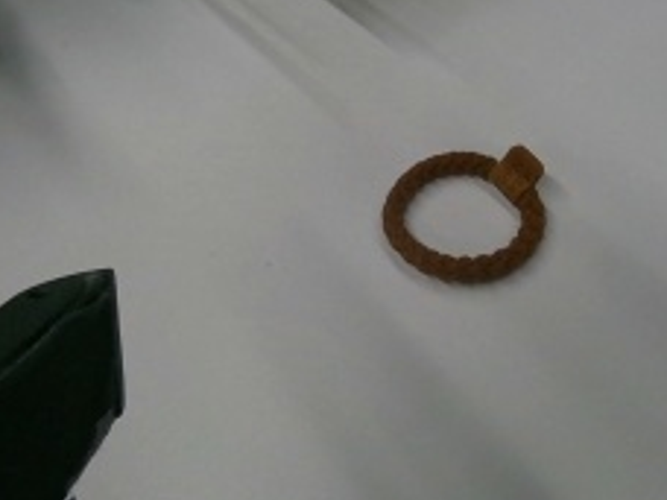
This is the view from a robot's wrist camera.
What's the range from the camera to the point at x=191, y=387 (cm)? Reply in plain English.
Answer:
The camera is separated from the point at x=191, y=387 by 21.3 cm.
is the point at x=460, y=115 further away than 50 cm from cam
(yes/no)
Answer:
no
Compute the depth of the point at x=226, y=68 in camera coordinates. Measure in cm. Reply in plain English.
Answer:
The distance from the camera to the point at x=226, y=68 is 28.5 cm.
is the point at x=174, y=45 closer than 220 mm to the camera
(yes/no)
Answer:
no
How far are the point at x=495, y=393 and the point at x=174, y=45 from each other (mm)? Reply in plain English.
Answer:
The distance separating the point at x=495, y=393 and the point at x=174, y=45 is roughly 216 mm.
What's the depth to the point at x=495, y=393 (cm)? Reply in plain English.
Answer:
From where the picture was taken, the point at x=495, y=393 is about 19.0 cm away.
